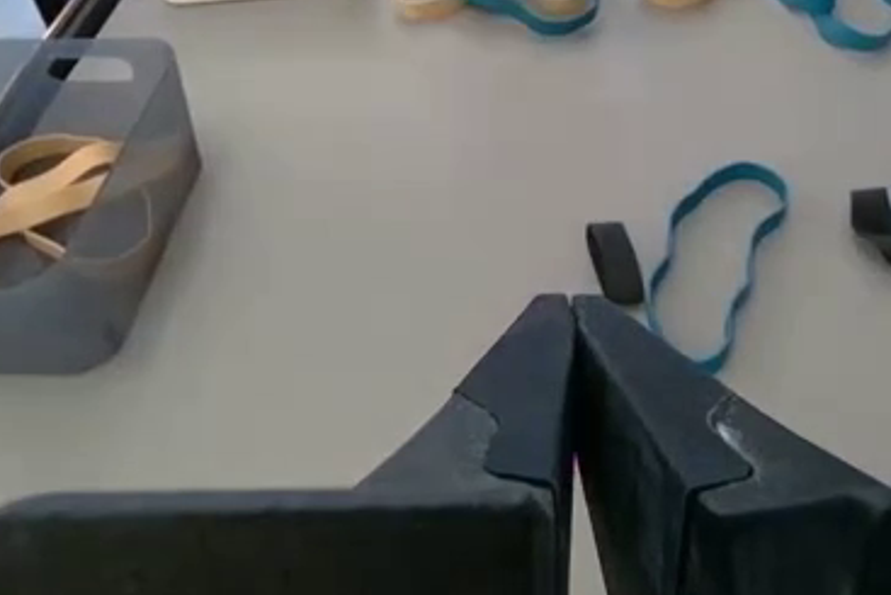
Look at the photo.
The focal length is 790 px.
The dark grey basket @ [27, 314] left of the gripper?
a. Yes
b. No
a. Yes
Along the gripper's pointing direction, would the dark grey basket @ [27, 314] lie beyond a 7 in advance?
a. Yes
b. No
a. Yes
